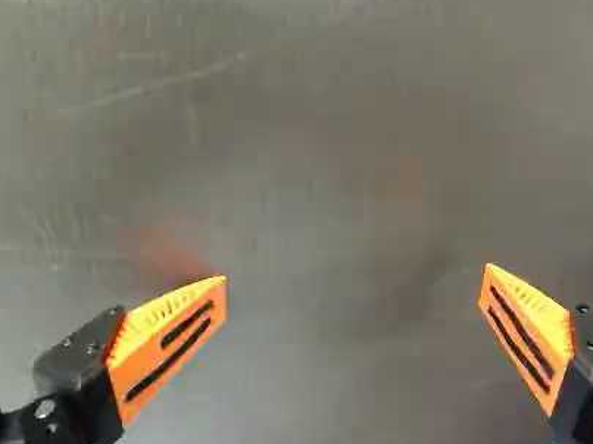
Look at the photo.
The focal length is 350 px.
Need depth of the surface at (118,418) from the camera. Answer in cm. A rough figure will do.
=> 12 cm
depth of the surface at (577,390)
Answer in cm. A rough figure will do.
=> 10 cm
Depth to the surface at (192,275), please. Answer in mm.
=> 168 mm
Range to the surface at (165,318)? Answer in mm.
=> 147 mm
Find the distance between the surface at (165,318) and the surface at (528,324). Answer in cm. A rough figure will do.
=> 14 cm
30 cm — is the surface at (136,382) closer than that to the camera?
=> Yep
